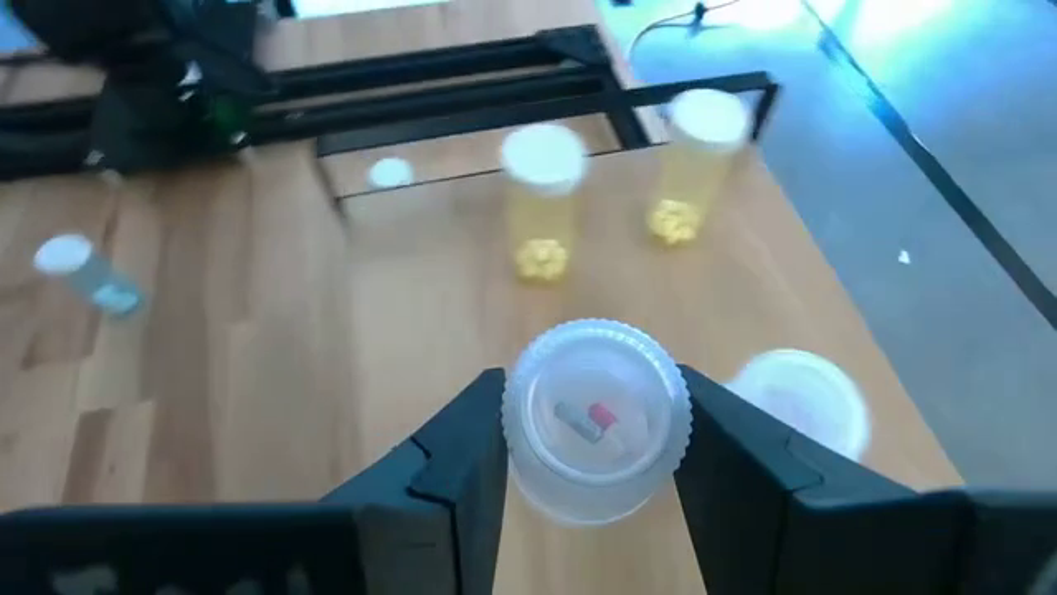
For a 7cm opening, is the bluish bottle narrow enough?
Yes.

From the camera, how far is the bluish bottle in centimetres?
32.7

